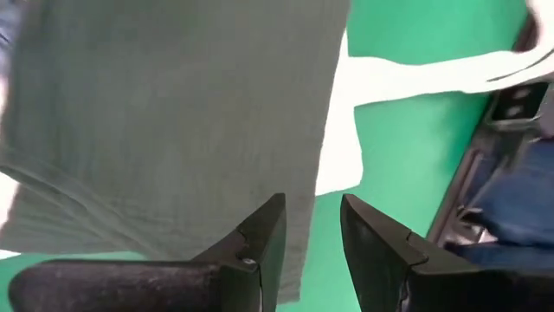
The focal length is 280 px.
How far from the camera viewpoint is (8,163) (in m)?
0.164

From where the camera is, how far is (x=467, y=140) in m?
0.274

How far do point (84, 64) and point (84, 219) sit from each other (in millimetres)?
98

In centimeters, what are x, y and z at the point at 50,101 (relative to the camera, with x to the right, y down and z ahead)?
(-14.1, -3.5, 17.1)

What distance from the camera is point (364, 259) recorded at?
7.9 centimetres

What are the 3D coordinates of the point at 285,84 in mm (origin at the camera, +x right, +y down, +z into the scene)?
(5, -59, 222)

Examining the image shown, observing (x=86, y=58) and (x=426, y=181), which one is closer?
(x=86, y=58)

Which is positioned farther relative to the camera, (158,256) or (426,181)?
(426,181)

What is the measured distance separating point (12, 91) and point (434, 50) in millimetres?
326

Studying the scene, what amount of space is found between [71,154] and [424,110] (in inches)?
11.17

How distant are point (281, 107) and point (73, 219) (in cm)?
16.2

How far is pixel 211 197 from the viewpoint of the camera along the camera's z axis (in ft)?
0.673

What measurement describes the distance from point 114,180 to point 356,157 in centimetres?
18.5

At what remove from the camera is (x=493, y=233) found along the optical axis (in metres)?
0.278

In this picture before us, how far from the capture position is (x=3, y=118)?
0.535ft

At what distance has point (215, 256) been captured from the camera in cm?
6.1

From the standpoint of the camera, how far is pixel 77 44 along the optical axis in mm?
171

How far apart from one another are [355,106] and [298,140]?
0.197ft

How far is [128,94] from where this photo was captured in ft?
0.601

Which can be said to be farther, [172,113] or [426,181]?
[426,181]

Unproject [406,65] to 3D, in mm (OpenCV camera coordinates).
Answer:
(116, -85, 254)
